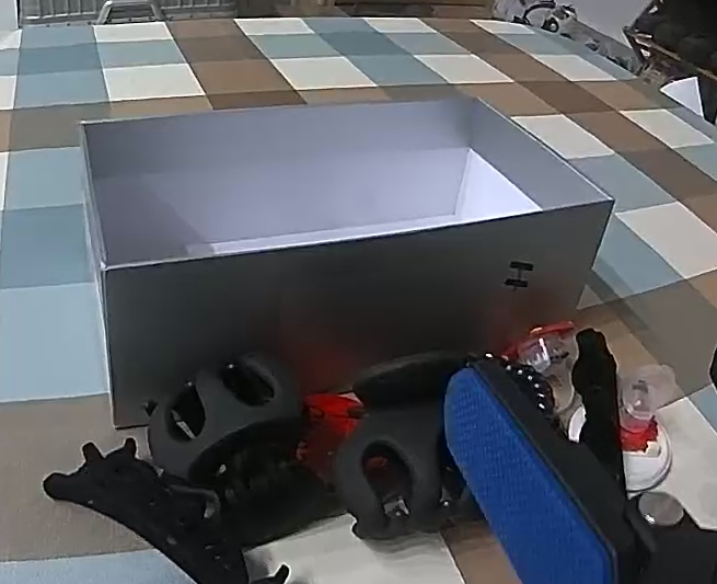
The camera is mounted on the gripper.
Q1. Depth difference? the spot at <291, 126> vs. the spot at <25, 527>. (Unit: inches) Just the number.
A1. 4.1

Q2. Depth difference? the spot at <397, 126> vs. the spot at <241, 461>. (Unit: inches) Just the number.
A2. 4.8

Q3. Depth difference? the spot at <169, 80> vs. the spot at <496, 582>. (Unit: inches) Just the number.
A3. 9.9

Q4. The spot at <519, 341> is how far from the camera in inches? Just the number.
A4. 10.0

Q5. Distance, the spot at <25, 527> to the spot at <397, 126> in inches? Just the number.
A5. 8.6

